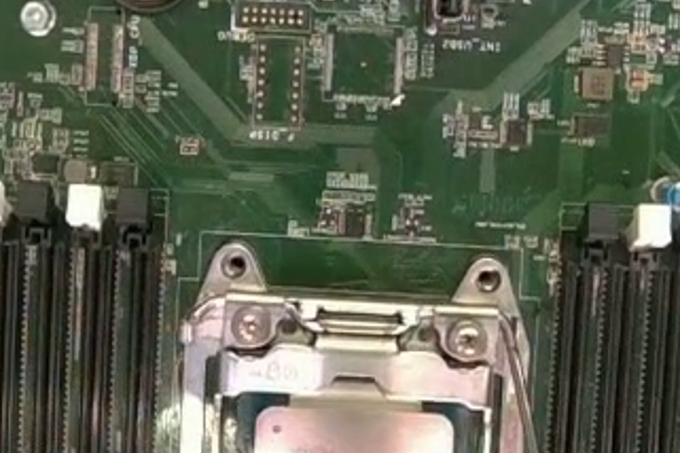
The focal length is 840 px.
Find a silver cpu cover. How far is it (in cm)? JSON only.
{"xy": [215, 405], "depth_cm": 18.4}
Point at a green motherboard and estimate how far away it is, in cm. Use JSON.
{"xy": [367, 79], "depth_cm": 18.5}
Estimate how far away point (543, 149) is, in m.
0.185
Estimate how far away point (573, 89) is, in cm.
18.4
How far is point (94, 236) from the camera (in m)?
0.176
